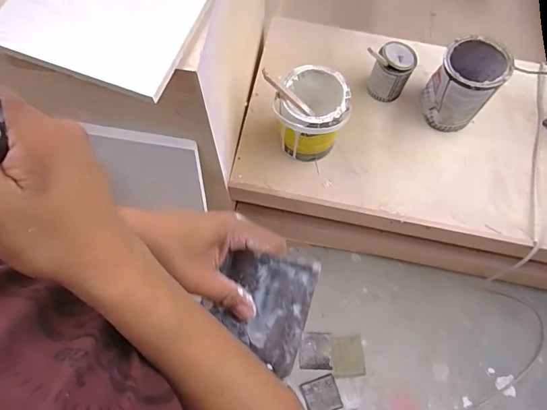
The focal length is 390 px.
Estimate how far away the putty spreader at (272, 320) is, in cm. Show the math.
Opposite edges: (314, 261), (281, 378)
True size ≈ 10.7 cm
Size in the image = √((314 - 281)² + (378 - 261)²) = 122 px
Depth = focal length × true size / size in the image = 390 × 10.7 / 122 = 34.2 cm
